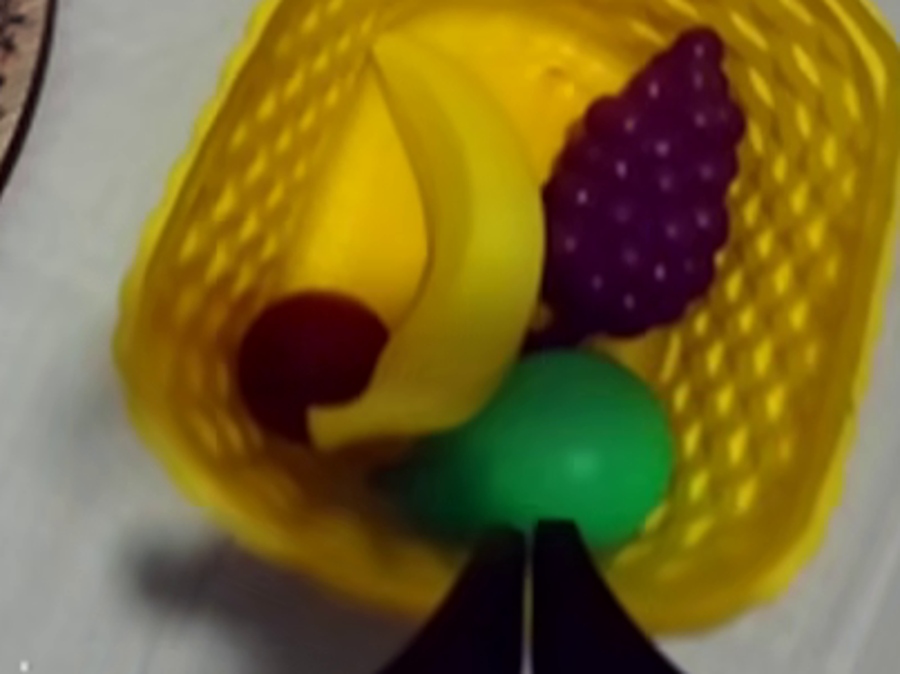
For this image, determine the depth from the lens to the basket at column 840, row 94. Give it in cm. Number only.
25.9

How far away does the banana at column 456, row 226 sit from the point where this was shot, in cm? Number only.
26.5

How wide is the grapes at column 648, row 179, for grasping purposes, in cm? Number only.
5.7

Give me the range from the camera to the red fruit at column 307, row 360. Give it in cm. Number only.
23.6

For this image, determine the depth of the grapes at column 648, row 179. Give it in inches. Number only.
10.5

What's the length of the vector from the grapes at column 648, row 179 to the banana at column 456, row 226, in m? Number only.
0.061

